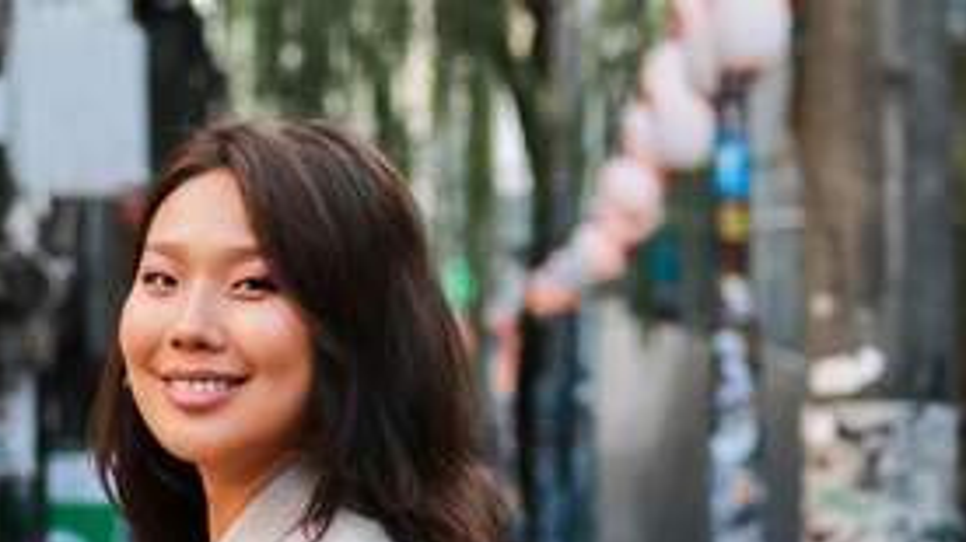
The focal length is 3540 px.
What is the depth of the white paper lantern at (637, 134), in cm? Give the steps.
Edge pixels: (638, 99), (649, 165)
True size ~ 36.6 cm
Size in pixels = sqrt((649 - 638)**2 + (165 - 99)**2) = 67 px
Distance = focal length * true size / size in pixels = 3540 * 36.6 / 67 = 1933.8 cm
